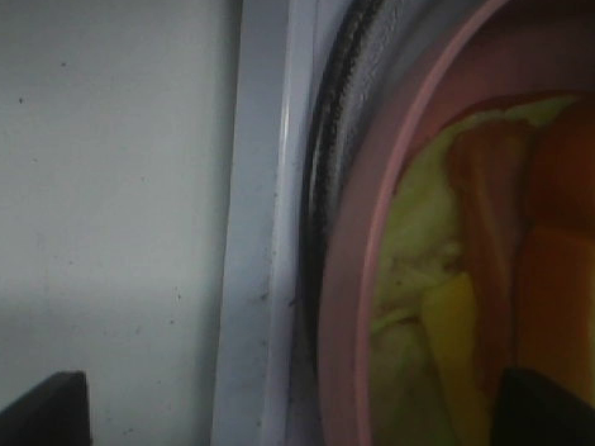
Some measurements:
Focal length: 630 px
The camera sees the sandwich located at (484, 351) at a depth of 6 in.
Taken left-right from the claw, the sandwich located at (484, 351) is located 2 in right.
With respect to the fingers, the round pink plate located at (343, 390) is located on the right.
